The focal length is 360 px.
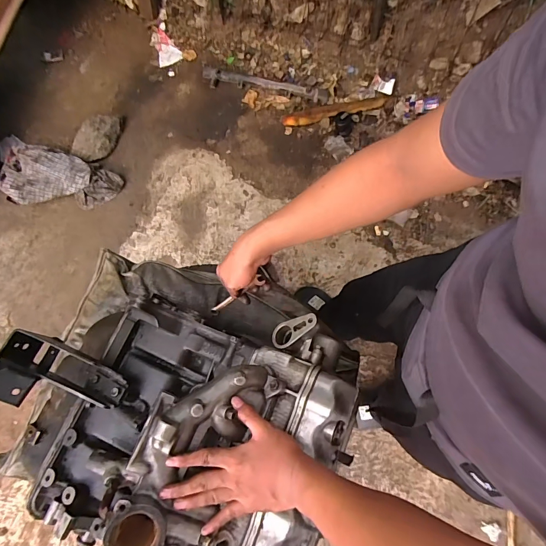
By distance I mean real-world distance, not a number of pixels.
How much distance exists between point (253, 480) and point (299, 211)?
32.6 cm

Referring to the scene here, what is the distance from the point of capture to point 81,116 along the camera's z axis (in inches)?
61.18

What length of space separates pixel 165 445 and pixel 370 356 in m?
1.000

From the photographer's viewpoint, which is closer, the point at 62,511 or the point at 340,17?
the point at 62,511

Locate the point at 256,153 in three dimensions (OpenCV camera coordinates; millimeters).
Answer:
(-70, -493, 1474)

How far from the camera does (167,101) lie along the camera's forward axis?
156.1 cm

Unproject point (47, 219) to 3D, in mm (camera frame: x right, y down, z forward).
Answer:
(-883, -209, 1394)

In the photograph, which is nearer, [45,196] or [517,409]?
[517,409]

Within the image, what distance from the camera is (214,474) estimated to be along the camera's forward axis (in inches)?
16.64

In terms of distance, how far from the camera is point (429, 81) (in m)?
1.399

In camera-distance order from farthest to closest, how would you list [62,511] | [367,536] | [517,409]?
[62,511] → [367,536] → [517,409]

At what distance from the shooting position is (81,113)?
1.549 meters

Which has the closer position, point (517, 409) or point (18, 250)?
point (517, 409)

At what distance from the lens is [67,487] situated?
507 millimetres

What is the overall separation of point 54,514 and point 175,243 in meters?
1.017

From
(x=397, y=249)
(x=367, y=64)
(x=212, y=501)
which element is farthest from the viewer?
(x=367, y=64)

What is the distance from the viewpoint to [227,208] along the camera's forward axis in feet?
4.647

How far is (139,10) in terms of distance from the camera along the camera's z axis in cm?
169.5

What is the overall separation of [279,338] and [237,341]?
0.064m

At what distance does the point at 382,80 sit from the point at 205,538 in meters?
1.566

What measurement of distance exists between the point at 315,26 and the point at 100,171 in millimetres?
1059

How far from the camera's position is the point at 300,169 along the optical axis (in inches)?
57.25

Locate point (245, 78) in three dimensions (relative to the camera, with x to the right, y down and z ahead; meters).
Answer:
(-0.116, -0.820, 1.500)
